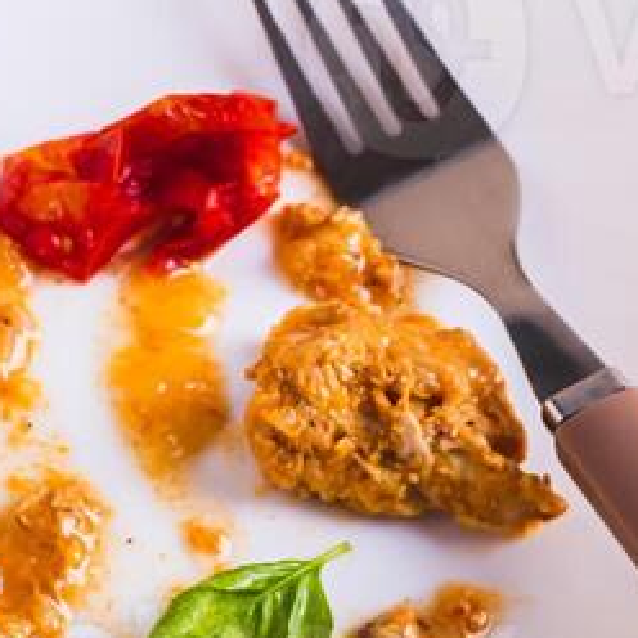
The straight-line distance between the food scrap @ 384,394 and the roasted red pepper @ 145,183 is 6.2 centimeters.
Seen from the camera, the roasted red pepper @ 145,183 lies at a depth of 68.2 centimeters.
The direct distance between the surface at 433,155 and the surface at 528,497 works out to 7.0 centimeters.
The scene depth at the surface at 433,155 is 68.8 centimeters.
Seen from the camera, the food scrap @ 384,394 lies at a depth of 64.6 centimeters.
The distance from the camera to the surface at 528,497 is 64.5 centimeters.
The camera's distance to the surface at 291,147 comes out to 69.4 centimeters.
